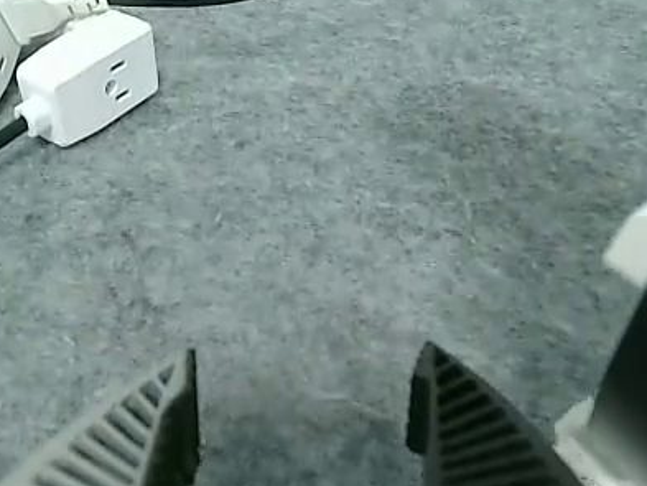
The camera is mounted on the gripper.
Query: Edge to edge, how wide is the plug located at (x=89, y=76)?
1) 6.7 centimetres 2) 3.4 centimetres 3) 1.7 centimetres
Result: 2)
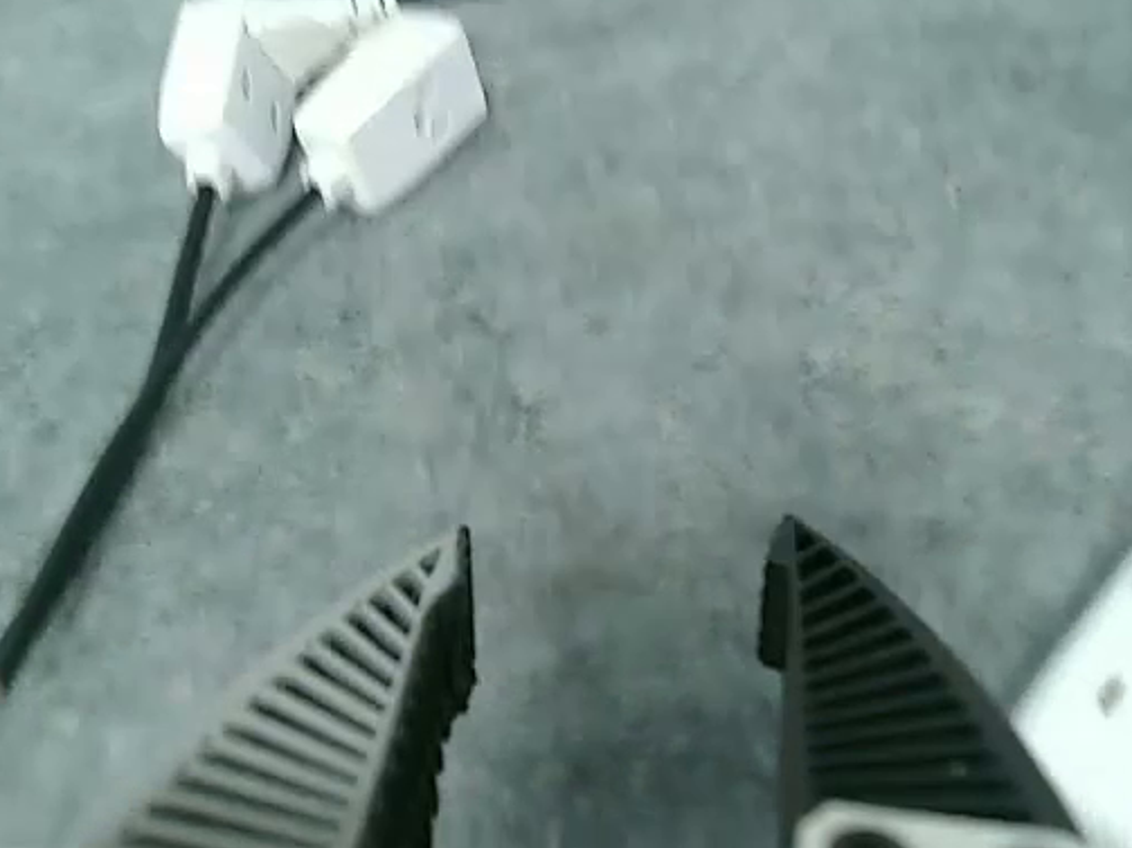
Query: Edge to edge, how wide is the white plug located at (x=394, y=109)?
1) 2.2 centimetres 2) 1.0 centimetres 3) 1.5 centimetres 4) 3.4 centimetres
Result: 4)
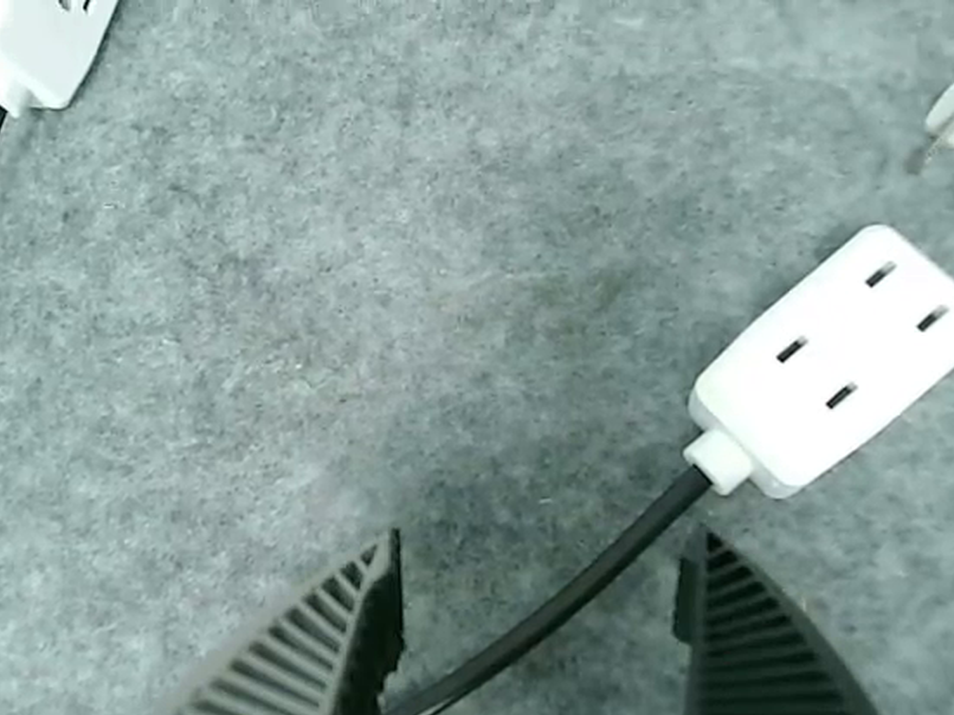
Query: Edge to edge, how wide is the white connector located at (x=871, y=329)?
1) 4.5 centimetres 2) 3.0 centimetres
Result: 2)
